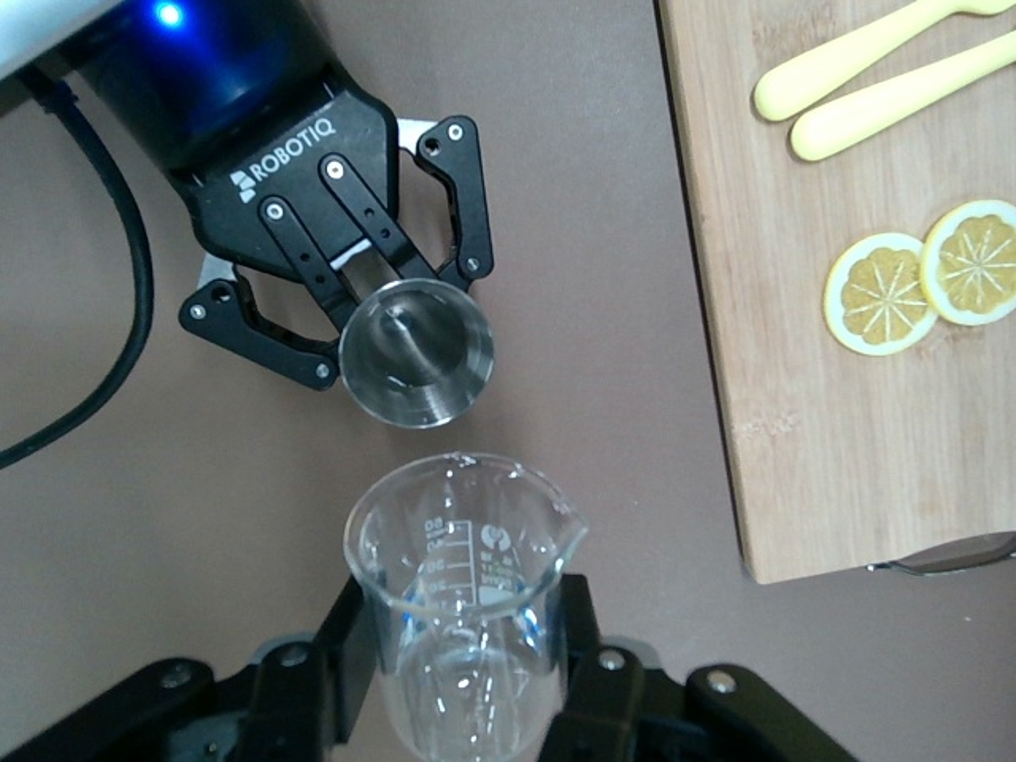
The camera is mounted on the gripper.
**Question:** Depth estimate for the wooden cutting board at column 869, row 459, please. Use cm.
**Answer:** The wooden cutting board at column 869, row 459 sits about 32.0 centimeters away.

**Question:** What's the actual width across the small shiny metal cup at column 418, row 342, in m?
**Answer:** Maybe 0.043 meters.

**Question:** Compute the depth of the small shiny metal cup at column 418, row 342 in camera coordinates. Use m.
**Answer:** Estimated at 0.174 meters.

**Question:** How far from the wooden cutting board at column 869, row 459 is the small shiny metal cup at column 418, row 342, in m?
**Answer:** Estimated: 0.264 meters.

